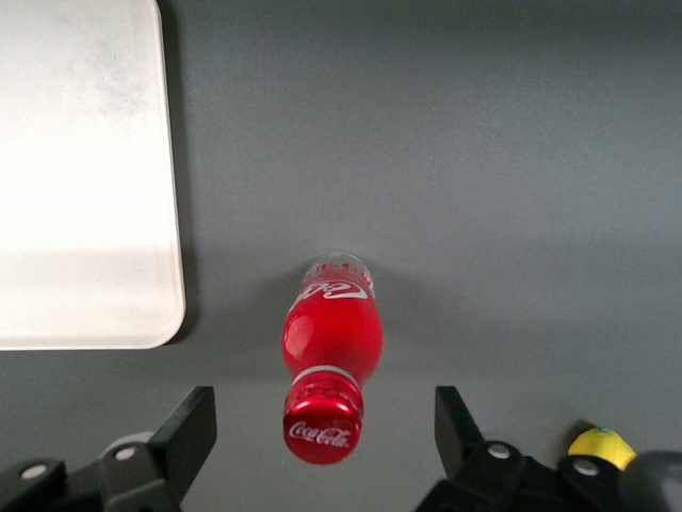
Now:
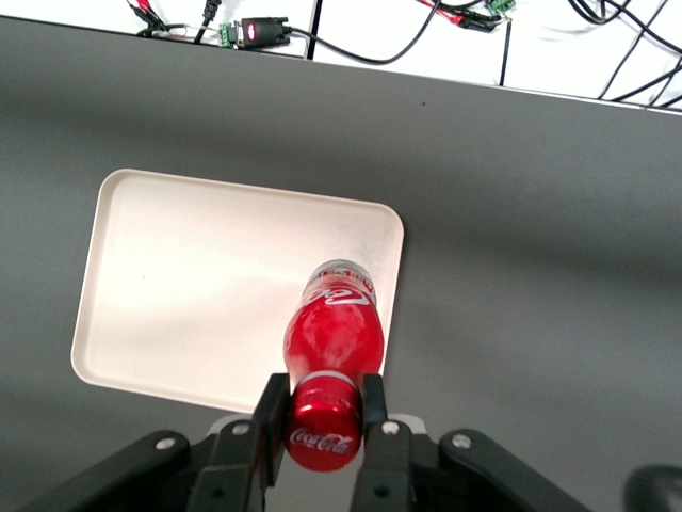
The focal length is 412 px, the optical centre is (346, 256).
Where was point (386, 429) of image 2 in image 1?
on the gripper
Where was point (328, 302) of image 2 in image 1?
moved
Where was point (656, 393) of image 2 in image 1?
[598, 215]
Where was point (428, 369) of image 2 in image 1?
[254, 238]
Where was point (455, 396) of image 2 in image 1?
[301, 271]
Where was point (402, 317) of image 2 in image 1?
[196, 163]
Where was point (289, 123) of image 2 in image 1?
out of view
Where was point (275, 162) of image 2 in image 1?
out of view
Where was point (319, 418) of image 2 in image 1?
moved
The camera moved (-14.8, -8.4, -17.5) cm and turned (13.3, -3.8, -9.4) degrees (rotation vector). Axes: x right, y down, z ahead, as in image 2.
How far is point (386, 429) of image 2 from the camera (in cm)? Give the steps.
In image 1: it moves with the camera, so can't triangulate
Depth: about 10.7 cm
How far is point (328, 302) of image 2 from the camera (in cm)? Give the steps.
In image 1: it moved, so can't triangulate
Depth: about 20.0 cm
